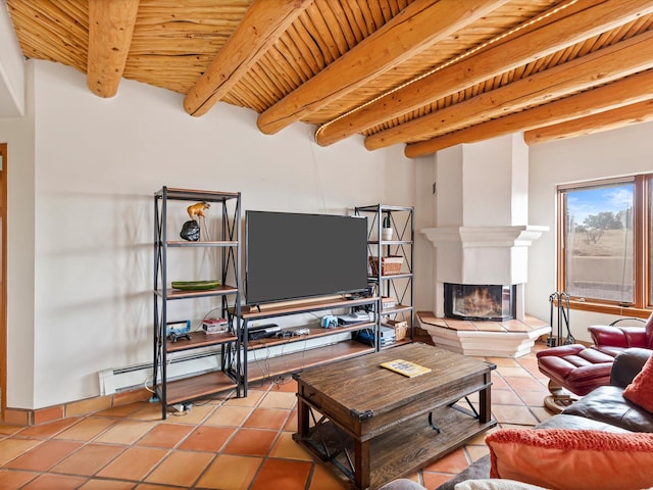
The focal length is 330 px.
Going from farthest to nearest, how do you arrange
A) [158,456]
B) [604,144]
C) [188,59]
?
[604,144] > [188,59] > [158,456]

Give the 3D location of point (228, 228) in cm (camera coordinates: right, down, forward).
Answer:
(-89, -15, 300)

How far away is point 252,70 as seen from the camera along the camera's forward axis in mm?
2547

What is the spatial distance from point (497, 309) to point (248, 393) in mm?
2935

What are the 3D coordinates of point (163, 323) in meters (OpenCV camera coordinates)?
(-1.15, 0.55, 2.34)

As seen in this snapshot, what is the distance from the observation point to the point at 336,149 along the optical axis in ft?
12.6

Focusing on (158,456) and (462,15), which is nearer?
(462,15)

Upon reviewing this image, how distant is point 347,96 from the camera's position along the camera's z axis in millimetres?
2975

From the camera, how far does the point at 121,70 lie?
2176mm

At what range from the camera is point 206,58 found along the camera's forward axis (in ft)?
7.63

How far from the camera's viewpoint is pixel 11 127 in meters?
2.29

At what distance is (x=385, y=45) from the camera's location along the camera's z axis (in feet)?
6.49

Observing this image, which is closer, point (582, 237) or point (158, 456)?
point (158, 456)

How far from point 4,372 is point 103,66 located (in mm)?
2191

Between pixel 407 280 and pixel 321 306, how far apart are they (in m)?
1.61

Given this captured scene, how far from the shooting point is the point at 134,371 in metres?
2.62

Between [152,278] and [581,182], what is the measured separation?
15.0 feet

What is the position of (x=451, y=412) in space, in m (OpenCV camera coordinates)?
(0.89, 1.19, 2.35)

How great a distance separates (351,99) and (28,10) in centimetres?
224

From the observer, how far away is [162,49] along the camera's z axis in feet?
7.30

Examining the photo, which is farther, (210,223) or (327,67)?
(210,223)

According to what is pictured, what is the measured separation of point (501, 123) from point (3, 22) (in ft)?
12.9

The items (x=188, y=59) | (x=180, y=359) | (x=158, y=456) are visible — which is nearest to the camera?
(x=158, y=456)
